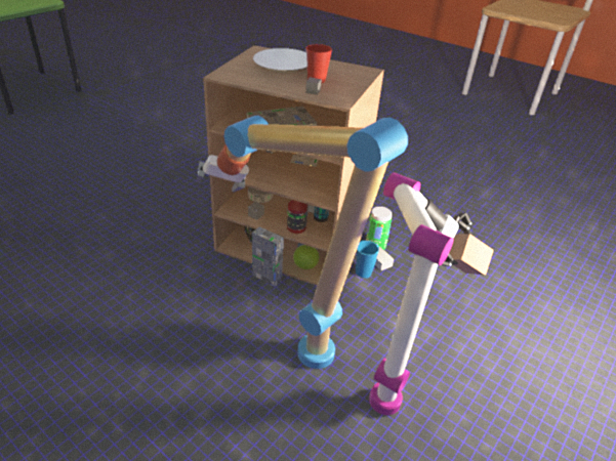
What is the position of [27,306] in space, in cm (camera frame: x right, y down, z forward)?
(-84.7, 23.1, 149.2)

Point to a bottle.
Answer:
(296, 216)

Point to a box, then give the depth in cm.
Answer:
(267, 255), 157.5 cm

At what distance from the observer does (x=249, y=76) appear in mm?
1393

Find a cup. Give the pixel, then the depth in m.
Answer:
[365,260], 1.634 m

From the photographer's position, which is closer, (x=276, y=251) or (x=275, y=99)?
(x=276, y=251)

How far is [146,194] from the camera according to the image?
1.991 m

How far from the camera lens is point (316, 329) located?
1.298 metres

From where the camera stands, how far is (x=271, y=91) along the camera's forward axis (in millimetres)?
1319

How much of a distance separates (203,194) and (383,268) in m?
0.780

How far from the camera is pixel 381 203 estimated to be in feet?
6.696

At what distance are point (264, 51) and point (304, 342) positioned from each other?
2.791 ft

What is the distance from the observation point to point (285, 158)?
165.7 centimetres

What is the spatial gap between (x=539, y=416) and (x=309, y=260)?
2.499 ft

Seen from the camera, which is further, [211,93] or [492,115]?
[492,115]

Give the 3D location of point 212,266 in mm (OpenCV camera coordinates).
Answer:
(-319, 122, 1685)

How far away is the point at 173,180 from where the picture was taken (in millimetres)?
2078

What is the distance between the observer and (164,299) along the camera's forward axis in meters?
1.554

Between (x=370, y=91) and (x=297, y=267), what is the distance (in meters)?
0.620

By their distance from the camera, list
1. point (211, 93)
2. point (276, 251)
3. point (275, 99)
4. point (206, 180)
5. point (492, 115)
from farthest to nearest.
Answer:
point (492, 115) > point (206, 180) > point (275, 99) > point (276, 251) > point (211, 93)
